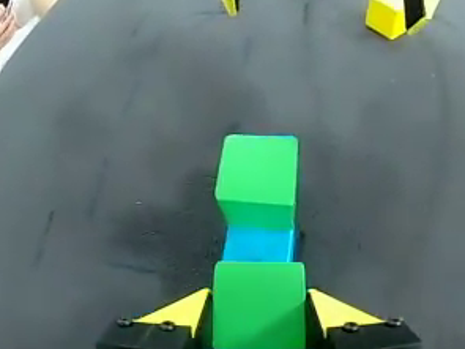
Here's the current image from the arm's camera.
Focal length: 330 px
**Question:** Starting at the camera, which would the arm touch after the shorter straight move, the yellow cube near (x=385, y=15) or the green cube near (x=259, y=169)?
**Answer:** the green cube

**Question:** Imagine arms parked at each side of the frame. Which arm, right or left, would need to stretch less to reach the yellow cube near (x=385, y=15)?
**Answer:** right

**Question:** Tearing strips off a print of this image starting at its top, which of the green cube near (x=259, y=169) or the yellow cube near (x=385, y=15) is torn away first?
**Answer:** the yellow cube

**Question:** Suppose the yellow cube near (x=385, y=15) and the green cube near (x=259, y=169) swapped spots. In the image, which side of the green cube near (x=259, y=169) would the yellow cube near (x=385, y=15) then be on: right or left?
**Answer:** left

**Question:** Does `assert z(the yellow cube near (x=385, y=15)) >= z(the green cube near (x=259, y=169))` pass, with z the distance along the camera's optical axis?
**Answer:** yes

